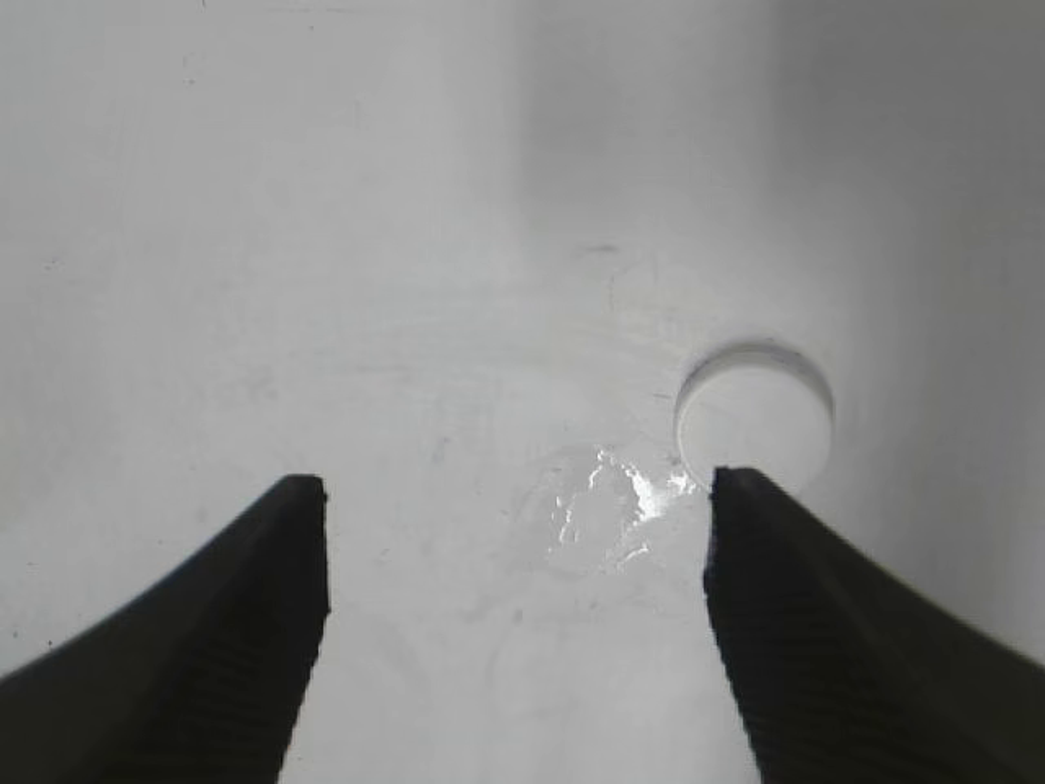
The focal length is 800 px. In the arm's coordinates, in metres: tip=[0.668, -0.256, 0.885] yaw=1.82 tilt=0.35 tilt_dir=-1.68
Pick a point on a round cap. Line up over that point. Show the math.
Round cap: at (755, 410)
Where the gripper would land: (637, 344)
Gap right in the picture ≈ 0.031 m
Gap up in the picture ≈ -0.015 m
Picture right, in the arm's axes = (cos(yaw), sin(yaw)) = (cos(1.82), sin(1.82)) = (-0.247, 0.969)
Picture up, in the arm's axes = (-sin(yaw), cos(yaw)) = (-0.969, -0.247)
Move = gap right × picture right + gap up × picture up = 0.031 × (-0.247, 0.969) + (-0.015) × (-0.969, -0.247) = (0.007, 0.034) m
Goal = tip + move = (0.668, -0.256) + (0.007, 0.034) = (0.675, -0.222) m
Distance to move = √(0.007² + 0.034²) = 0.035 m
Lined up already (within 0.02 m)? 0.035 ≥ 0.02, so no
